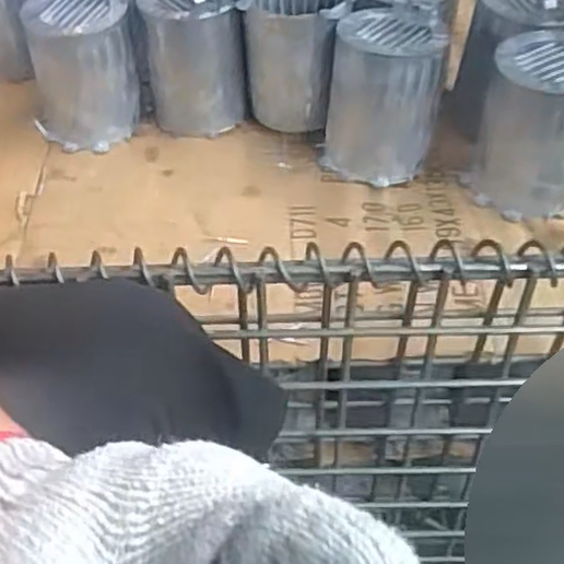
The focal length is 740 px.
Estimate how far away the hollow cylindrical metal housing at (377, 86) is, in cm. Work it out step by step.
Endpoints: (395, 7), (375, 188)
Real span: about 14.7 cm
Span in the image = sqrt((395 - 375)^2 + (188 - 7)^2) = 182 px
Depth = focal length * real span / span in the image = 740 * 14.7 / 182 = 59.8 cm
